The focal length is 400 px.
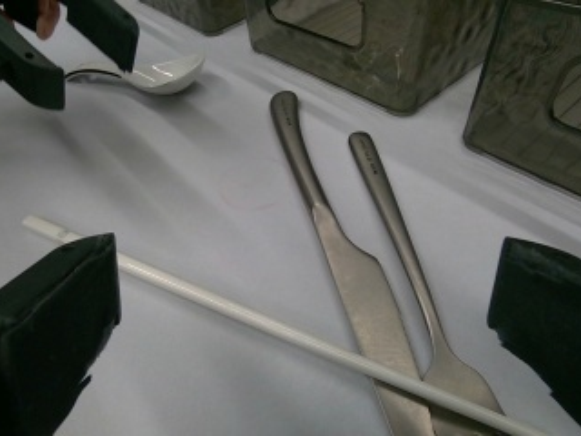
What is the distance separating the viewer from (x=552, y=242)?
17.2 cm

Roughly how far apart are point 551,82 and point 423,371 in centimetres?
12.6

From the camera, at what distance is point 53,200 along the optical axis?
0.711ft

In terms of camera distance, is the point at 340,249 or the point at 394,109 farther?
the point at 394,109

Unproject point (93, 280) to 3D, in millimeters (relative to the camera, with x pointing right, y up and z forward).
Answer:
(-36, -12, 70)

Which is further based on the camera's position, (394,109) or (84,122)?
(84,122)

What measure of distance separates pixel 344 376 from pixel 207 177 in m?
0.127

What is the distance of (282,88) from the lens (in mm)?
270

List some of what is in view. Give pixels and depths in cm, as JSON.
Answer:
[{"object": "knife", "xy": [351, 273], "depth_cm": 16.9}]

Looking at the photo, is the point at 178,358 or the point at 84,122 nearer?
the point at 178,358

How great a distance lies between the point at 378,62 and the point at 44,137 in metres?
0.223

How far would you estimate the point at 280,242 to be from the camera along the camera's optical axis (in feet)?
0.602

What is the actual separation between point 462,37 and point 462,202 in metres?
0.101

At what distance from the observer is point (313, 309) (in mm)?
160

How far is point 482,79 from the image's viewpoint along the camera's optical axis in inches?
7.47

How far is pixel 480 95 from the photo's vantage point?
19.4 centimetres

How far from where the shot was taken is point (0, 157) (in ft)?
0.820

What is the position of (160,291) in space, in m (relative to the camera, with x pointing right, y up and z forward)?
(-0.058, -0.033, 0.171)
